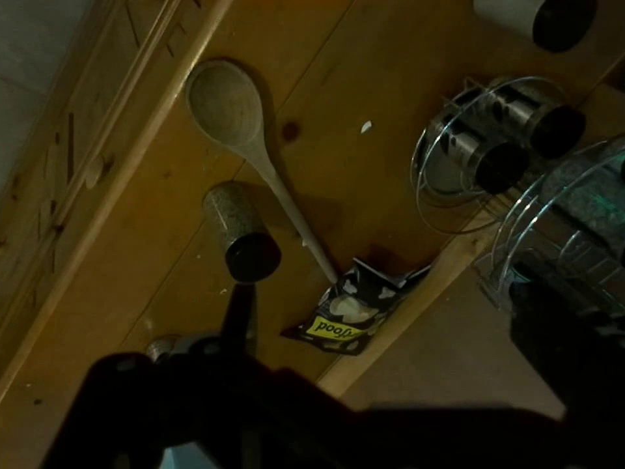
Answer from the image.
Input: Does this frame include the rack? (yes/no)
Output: yes
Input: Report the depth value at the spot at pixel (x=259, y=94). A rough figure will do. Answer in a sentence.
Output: Its depth is about 39 centimeters.
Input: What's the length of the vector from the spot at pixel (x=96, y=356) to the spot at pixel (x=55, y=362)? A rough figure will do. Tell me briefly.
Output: 4 centimeters or so.
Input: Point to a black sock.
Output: There isn't a black sock in this view.
